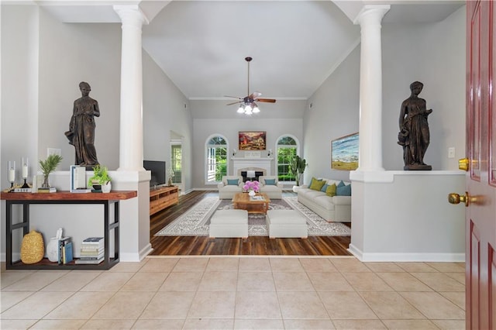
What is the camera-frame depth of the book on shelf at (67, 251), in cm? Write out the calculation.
Opposite edges: (67, 241), (67, 263)
Actual size across the line of sight ~ 24.6 cm
Size in the image = 263 - 241 = 22 px
Focal length ~ 230 px
Depth = focal length * actual size / size in the image = 230 * 24.6 / 22 = 257.2 cm
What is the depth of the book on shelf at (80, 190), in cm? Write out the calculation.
Opposite edges: (70, 191), (91, 190)
Actual size across the line of sight ~ 23.4 cm
Size in the image = sqrt((91 - 70)**2 + (191 - 190)**2) = 21 px
Depth = focal length * actual size / size in the image = 230 * 23.4 / 21 = 256.3 cm
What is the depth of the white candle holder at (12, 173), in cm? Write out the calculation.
Opposite edges: (11, 161), (12, 188)
Actual size across the line of sight ~ 30.0 cm
Size in the image = sqrt((12 - 11)**2 + (188 - 161)**2) = 27 px
Depth = focal length * actual size / size in the image = 230 * 30.0 / 27 = 255.6 cm
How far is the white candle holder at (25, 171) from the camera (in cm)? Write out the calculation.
Opposite edges: (26, 158), (25, 188)
Actual size across the line of sight ~ 33.9 cm
Size in the image = sqrt((26 - 25)**2 + (188 - 158)**2) = 30 px
Depth = focal length * actual size / size in the image = 230 * 33.9 / 30 = 259.9 cm
